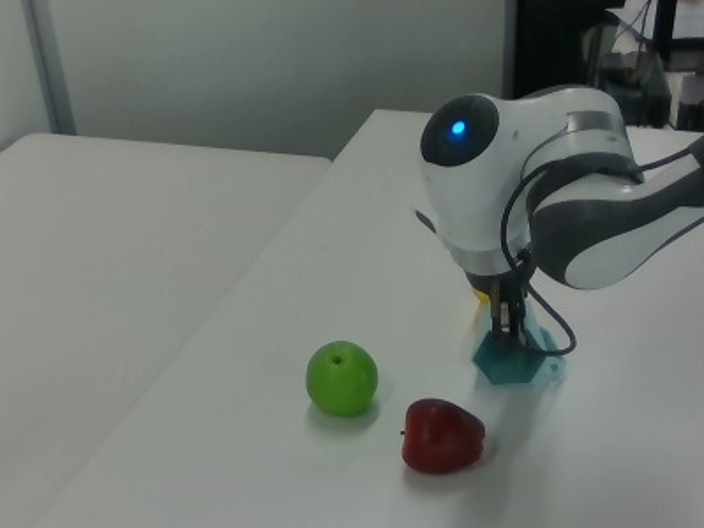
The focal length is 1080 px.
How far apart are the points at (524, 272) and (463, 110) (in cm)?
21.5
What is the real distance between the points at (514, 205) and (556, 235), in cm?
8.9
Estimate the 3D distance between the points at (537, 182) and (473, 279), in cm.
18.2
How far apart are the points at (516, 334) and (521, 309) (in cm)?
4.5
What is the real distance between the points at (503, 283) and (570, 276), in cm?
17.2
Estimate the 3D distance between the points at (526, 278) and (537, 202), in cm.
17.5
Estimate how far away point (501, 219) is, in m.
0.957
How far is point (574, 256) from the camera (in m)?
0.875
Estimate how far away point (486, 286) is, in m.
1.071
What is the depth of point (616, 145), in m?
0.894
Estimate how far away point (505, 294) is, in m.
1.079
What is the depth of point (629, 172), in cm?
88.5
